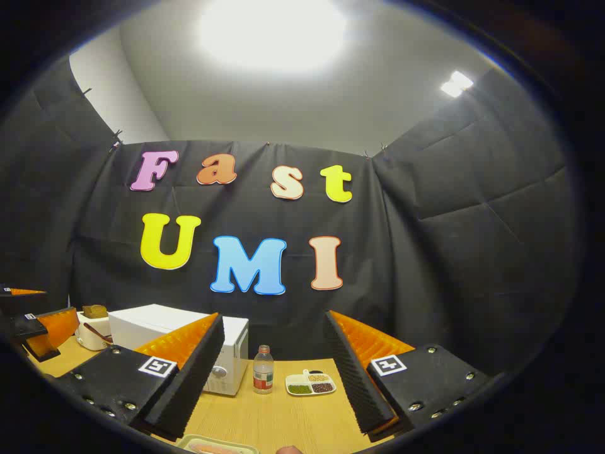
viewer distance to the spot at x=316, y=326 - 32.8 inches
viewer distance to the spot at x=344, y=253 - 38.0 inches
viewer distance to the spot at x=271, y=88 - 79.4 inches
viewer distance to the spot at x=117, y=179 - 33.5 inches
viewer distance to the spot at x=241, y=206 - 38.1 inches
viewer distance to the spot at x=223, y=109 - 89.5 inches
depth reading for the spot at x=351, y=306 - 34.7 inches
